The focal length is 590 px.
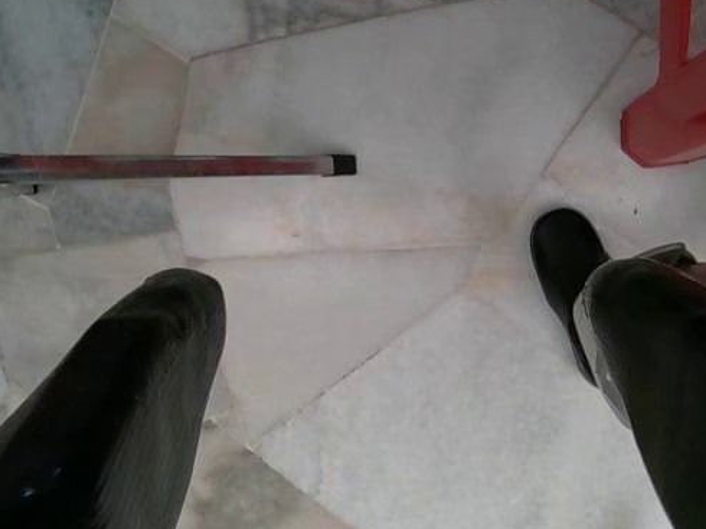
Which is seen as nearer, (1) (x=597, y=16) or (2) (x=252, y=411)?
(1) (x=597, y=16)

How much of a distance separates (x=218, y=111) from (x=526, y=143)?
33.9 cm

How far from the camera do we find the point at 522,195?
23.63 inches

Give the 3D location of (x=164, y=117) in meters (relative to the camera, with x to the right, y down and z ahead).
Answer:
(-0.215, -0.169, 0.677)

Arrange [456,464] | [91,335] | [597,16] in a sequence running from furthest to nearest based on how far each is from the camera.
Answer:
1. [456,464]
2. [597,16]
3. [91,335]

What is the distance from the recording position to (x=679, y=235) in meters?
0.567

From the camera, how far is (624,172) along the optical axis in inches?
22.61

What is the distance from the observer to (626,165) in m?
0.574

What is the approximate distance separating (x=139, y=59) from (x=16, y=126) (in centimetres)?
18.4

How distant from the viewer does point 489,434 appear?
0.639 metres

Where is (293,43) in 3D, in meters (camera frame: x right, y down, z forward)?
(-0.065, -0.238, 0.633)

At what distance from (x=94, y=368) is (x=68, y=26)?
2.464ft

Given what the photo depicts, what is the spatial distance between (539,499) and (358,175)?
404 millimetres

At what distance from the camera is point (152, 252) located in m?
0.703

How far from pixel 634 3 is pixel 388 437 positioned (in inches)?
20.35

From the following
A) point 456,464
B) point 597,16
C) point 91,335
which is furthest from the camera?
point 456,464

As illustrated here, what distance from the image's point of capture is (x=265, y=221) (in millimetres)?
666

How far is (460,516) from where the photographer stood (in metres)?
0.658

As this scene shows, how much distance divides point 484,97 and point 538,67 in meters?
0.059

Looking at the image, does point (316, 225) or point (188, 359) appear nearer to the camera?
point (188, 359)

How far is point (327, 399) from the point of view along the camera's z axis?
0.678 metres

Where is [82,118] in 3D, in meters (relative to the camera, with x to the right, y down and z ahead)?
(-0.320, -0.172, 0.701)

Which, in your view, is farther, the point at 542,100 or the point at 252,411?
the point at 252,411
